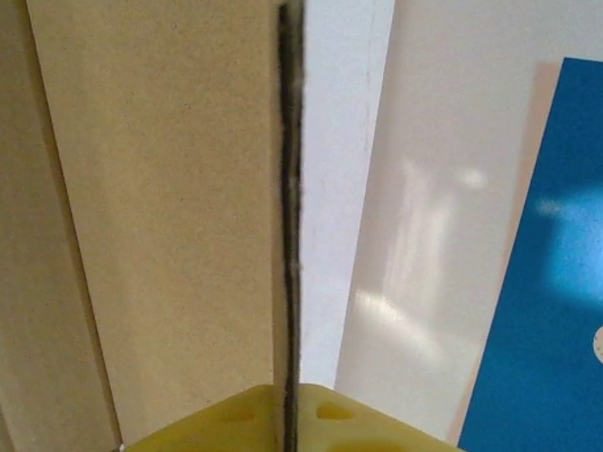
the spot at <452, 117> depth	16.0 inches
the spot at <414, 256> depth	18.2 inches
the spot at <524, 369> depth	16.9 inches
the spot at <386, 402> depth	20.9 inches
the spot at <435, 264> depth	17.8 inches
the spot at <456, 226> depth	17.0 inches
